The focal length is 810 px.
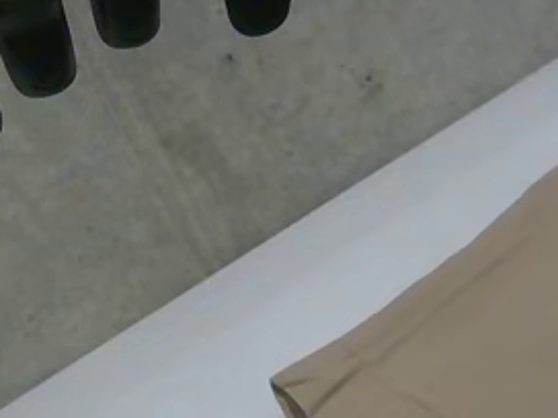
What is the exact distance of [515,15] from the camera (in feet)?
2.72

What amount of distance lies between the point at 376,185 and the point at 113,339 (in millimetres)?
263

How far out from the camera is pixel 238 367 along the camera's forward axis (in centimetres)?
46.0

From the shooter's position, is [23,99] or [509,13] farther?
[509,13]

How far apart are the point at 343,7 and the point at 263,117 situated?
0.417ft

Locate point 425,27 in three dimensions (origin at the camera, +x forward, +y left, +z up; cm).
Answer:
(78.7, -13.8, 16.8)

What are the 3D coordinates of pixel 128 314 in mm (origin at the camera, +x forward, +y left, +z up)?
(676, 128, -90)

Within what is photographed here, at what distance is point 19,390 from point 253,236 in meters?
0.24

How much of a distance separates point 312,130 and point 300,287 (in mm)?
223

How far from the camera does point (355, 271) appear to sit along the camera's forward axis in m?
0.54

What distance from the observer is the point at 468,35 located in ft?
2.65

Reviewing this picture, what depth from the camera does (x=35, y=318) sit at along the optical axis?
0.65 metres

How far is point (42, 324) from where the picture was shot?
0.65 metres

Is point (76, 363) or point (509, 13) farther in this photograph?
point (509, 13)

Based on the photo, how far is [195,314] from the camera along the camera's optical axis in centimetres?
61.2

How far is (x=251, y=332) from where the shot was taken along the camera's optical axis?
0.51m

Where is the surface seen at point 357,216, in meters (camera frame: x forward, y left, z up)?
(0.658, -0.064, -0.007)

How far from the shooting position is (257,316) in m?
0.54

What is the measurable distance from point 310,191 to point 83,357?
0.822 ft

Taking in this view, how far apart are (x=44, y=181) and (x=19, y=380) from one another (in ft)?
0.53
